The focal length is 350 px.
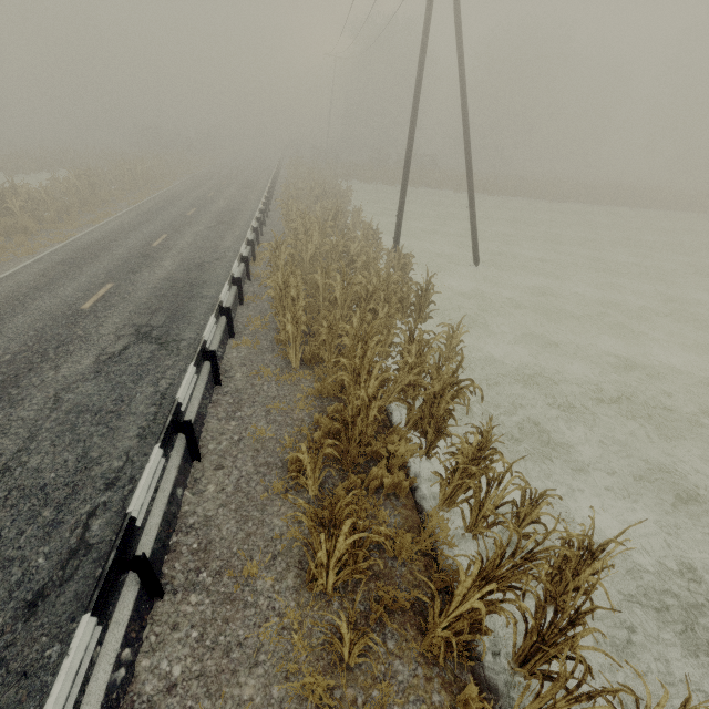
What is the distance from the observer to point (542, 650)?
3.70 metres

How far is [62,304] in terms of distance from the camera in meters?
9.65

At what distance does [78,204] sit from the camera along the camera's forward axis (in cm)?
1992

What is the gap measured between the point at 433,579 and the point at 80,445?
567 cm

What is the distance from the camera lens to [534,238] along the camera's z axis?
2292 centimetres

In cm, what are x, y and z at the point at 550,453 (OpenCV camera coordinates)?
(395, 200, 716)

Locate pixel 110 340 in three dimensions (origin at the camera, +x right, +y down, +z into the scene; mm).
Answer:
(-5690, -323, 8258)

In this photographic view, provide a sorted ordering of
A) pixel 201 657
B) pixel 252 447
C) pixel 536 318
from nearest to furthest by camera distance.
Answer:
1. pixel 201 657
2. pixel 252 447
3. pixel 536 318

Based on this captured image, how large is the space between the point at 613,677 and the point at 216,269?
1351cm

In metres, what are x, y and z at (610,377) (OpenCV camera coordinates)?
(7.06, 0.63, 9.77)

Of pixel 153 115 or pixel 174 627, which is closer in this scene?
pixel 174 627

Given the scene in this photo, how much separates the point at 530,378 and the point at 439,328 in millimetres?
3180

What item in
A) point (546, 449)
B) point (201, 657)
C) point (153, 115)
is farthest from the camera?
point (153, 115)

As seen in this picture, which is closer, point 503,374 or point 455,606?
point 455,606

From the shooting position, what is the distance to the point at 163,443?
16.4 ft

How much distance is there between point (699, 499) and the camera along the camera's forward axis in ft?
21.3

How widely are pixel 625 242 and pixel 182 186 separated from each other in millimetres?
31537

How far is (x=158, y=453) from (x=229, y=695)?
9.21ft

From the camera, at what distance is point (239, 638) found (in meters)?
3.87

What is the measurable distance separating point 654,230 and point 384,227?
2036 centimetres

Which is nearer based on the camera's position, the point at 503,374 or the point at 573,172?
the point at 503,374

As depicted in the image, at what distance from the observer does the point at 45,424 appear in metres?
5.96
